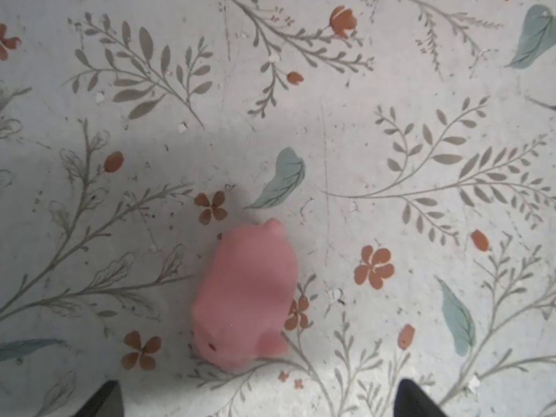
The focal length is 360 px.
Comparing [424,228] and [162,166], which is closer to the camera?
[162,166]

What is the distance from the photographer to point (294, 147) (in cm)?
14.2

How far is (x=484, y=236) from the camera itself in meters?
0.157

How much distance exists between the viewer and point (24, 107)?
0.122 m

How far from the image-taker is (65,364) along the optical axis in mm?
124

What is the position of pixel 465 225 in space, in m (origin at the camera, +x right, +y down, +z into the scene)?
(0.078, 0.006, 0.156)

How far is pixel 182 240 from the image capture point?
5.23 inches

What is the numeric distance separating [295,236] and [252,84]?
5.8 centimetres

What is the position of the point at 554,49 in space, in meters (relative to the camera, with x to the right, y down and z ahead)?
(0.123, -0.067, 0.166)

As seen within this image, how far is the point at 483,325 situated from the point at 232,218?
0.112 metres

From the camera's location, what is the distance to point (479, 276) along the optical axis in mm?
157

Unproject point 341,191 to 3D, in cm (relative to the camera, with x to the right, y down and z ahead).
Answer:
(2.5, -0.7, 14.5)

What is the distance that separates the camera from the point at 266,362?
13.8 cm

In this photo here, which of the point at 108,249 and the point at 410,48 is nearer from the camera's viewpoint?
the point at 108,249

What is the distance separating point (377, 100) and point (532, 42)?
0.257ft

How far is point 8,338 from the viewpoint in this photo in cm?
12.1

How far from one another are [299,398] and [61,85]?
0.140m

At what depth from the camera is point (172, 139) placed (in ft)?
0.435

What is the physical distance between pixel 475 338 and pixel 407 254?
0.044 meters

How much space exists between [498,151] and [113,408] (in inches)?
6.59
